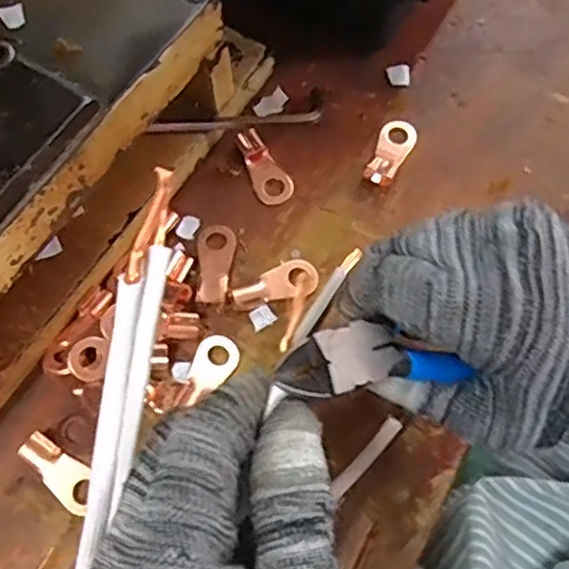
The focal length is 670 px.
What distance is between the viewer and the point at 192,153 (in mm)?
334

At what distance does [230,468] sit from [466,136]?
243mm

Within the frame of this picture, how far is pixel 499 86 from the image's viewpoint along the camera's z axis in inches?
14.30

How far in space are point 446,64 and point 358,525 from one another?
0.243m

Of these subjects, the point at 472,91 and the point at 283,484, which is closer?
the point at 283,484

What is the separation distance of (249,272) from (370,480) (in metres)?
0.110

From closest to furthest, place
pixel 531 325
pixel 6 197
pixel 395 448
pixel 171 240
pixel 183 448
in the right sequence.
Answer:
pixel 183 448, pixel 531 325, pixel 6 197, pixel 395 448, pixel 171 240

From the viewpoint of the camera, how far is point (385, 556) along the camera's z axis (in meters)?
0.272

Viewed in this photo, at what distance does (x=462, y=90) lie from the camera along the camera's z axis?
0.363 m

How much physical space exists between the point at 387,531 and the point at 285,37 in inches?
9.80

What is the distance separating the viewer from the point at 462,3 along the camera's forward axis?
1.266 ft

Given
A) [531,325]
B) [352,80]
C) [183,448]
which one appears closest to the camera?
[183,448]

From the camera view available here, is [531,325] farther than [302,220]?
No

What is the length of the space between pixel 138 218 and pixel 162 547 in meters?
0.185

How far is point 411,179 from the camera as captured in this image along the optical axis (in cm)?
33.9

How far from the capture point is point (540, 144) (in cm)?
34.4

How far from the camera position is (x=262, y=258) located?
12.76 inches

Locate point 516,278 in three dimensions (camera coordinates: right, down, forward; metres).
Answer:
(0.072, -0.002, 0.209)

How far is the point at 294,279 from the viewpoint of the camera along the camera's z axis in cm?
31.6

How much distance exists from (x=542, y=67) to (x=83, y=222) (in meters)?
0.254

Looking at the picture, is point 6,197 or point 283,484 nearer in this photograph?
point 283,484

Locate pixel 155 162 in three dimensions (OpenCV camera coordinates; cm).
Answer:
(-6.2, -5.8, 32.4)

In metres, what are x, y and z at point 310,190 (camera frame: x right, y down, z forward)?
(0.013, -0.047, 0.339)
